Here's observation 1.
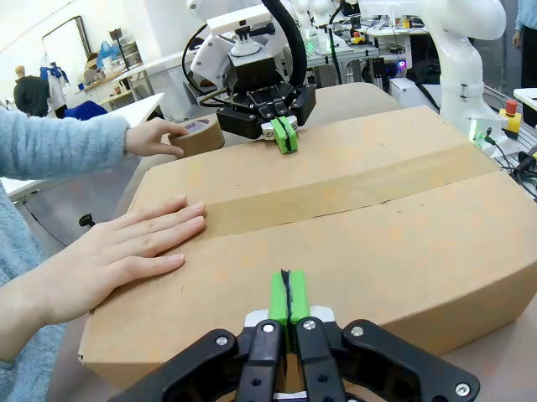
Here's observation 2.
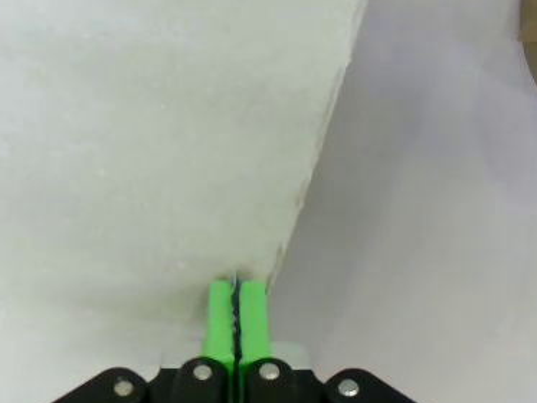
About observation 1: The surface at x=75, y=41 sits 12 ft from the camera.
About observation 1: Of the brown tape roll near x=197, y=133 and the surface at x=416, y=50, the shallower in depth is the brown tape roll near x=197, y=133.
